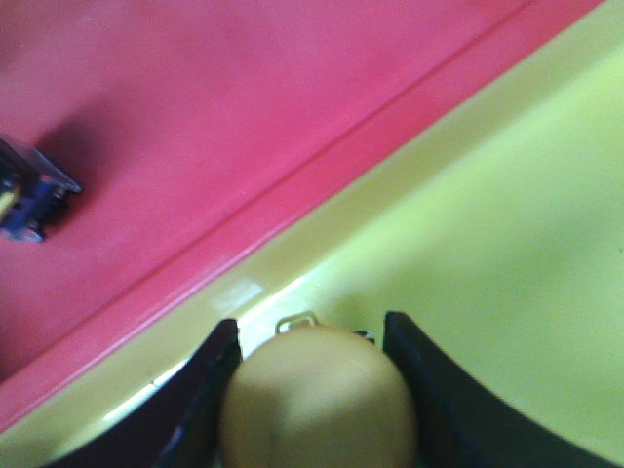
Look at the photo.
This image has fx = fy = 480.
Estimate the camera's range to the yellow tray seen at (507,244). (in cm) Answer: about 17.2cm
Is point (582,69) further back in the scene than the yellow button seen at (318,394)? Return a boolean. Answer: true
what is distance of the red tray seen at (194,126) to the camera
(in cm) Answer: about 20.1cm
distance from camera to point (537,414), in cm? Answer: about 16.1cm
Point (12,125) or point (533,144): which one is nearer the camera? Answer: point (533,144)
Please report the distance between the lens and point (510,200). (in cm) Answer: about 17.5cm
